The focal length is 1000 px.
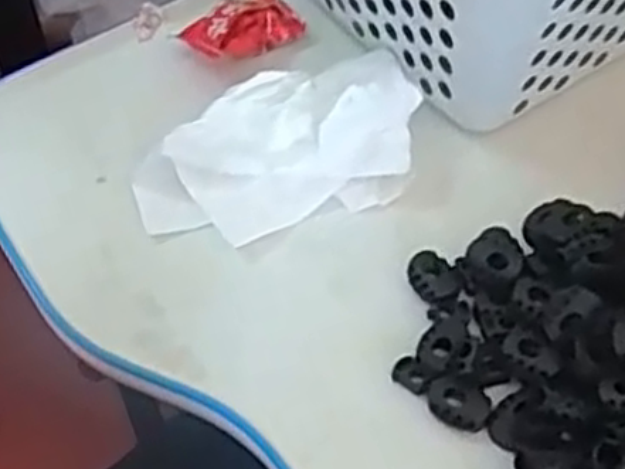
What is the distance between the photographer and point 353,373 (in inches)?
14.46

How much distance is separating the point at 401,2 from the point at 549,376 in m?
0.16

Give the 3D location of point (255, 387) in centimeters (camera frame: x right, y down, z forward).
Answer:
(-2.1, 5.6, 36.3)

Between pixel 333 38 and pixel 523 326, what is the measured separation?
0.17 m

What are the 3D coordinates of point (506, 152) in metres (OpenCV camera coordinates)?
(0.081, -0.034, 0.430)

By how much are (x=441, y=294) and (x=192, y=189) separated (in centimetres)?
11.0

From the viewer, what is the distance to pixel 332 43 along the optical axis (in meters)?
0.47

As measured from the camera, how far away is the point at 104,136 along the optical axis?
434 millimetres

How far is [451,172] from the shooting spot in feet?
1.37

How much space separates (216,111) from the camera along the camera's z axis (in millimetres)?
425

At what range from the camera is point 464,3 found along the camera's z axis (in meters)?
0.38

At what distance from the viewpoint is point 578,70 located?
436 mm

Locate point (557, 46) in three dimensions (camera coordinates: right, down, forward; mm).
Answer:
(95, -74, 403)

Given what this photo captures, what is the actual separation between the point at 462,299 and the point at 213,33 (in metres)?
0.17

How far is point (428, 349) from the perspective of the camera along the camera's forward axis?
14.33 inches

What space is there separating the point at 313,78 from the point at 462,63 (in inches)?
2.51

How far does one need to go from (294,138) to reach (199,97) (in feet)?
0.18

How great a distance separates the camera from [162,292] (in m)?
0.39
